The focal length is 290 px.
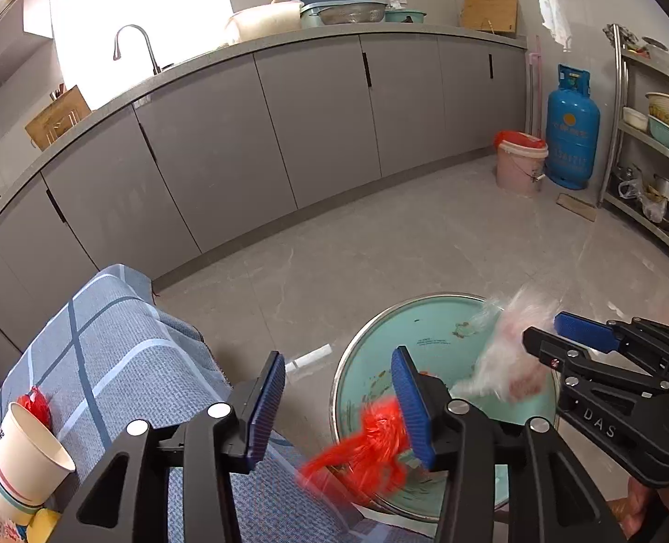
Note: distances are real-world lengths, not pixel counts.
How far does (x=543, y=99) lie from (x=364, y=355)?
1887mm

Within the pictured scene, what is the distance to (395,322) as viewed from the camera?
28.8cm

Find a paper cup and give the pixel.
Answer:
(24, 448)

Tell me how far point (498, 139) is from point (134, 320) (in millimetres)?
1401

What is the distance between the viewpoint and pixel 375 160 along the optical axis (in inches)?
45.72

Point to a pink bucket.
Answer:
(521,161)

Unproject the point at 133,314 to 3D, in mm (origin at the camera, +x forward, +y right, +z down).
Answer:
(225, -195, 40)

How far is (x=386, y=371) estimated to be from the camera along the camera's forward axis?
351 millimetres

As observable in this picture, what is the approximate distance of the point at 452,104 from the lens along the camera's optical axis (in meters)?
1.135

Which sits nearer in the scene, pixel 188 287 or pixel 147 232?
pixel 147 232

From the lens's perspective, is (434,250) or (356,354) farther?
(434,250)

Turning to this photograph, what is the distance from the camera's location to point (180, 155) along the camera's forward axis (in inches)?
31.76

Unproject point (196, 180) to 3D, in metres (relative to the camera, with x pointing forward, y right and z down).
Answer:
(0.883, -0.482, -0.322)

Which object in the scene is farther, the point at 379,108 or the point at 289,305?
the point at 379,108

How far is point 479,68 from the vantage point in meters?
1.055

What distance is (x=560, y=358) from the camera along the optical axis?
0.114 m

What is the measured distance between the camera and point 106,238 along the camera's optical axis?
2.646 ft

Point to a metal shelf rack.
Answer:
[653,134]

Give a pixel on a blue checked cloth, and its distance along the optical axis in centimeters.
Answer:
(130, 350), 18.4 centimeters

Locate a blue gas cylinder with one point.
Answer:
[572, 129]

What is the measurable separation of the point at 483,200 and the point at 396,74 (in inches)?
25.97

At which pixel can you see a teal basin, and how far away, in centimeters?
(431, 332), 32.0 centimeters

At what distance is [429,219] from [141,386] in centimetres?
108.6
